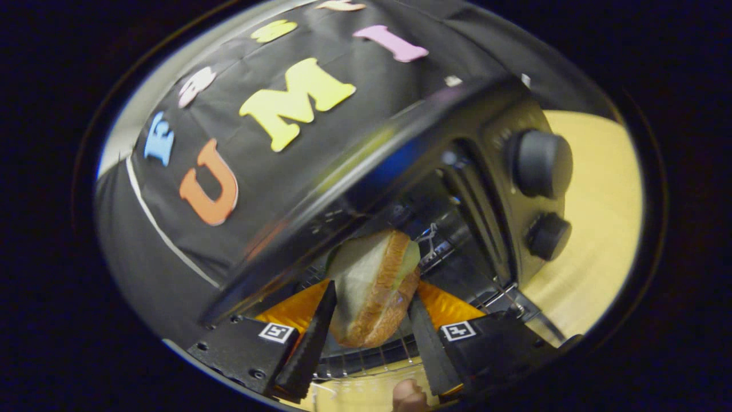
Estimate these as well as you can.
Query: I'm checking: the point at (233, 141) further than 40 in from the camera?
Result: Nope
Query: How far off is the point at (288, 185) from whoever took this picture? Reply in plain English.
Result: That's 22.2 in.
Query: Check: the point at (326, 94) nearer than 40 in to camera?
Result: Yep
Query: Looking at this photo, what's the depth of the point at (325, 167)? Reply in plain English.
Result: 22.1 in.
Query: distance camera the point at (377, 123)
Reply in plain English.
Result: 20.9 in, roughly.
